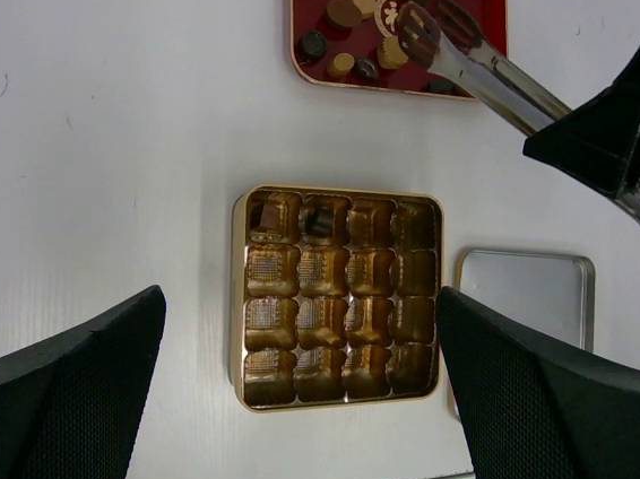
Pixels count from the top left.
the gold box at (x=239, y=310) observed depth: 35.0 centimeters
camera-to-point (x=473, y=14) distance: 48.2 centimeters
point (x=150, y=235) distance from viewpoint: 37.0 centimeters
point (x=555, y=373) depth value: 8.1 centimeters
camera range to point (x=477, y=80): 32.5 centimeters
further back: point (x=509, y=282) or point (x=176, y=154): Point (x=509, y=282)
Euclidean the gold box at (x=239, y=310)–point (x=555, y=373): 29.1 centimeters
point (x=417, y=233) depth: 41.5 centimeters
